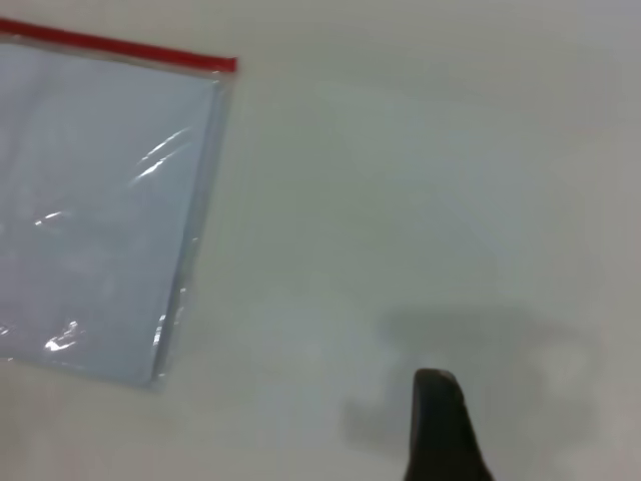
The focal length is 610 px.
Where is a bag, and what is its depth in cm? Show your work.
Location: (100, 210)
Edge pixels: (62, 369), (119, 40)
Apparent size = sqrt((119 - 62)^2 + (369 - 40)^2) = 334 px
Actual size: about 24.1 cm
Distance = focal length * actual size / apparent size = 610 * 24.1 / 334 = 44.0 cm
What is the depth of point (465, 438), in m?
0.099
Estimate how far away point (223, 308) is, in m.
0.422
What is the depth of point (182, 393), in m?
0.414
